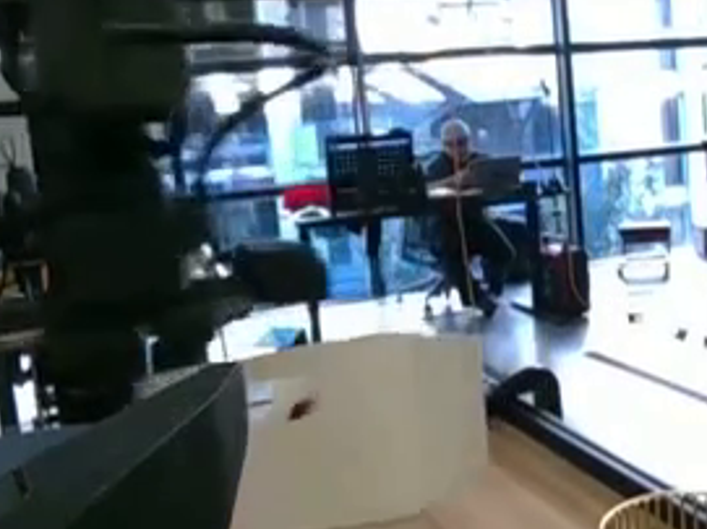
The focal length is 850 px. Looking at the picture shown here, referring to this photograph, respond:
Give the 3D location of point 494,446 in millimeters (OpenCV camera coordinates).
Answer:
(122, 156, 715)

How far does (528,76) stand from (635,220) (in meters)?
0.952

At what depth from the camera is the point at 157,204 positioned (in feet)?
1.218

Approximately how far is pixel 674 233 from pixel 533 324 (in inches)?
36.96

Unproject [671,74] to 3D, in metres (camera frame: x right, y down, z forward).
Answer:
(1.678, -1.004, 4.286)

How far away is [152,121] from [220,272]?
3.20 inches

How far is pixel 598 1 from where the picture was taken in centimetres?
417.8

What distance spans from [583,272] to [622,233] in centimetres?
37.3

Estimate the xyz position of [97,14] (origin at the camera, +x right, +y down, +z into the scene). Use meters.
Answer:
(-0.094, -0.093, 0.329)

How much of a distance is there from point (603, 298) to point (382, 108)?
60.68 inches

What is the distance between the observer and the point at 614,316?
14.152 ft

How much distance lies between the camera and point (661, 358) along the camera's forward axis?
377.4 cm

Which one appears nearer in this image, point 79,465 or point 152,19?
point 79,465

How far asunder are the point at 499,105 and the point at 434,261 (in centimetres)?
84.6

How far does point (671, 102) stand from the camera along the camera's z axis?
4.303m

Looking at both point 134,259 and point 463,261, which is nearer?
point 134,259

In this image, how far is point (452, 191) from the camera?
3954 mm

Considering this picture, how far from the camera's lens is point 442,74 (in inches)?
160.06

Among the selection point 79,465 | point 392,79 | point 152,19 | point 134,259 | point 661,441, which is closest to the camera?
point 79,465

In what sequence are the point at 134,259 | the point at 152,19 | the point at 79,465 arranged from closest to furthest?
the point at 79,465, the point at 152,19, the point at 134,259

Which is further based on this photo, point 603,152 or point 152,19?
point 603,152

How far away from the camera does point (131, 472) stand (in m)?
0.078

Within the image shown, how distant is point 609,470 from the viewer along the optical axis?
618 millimetres
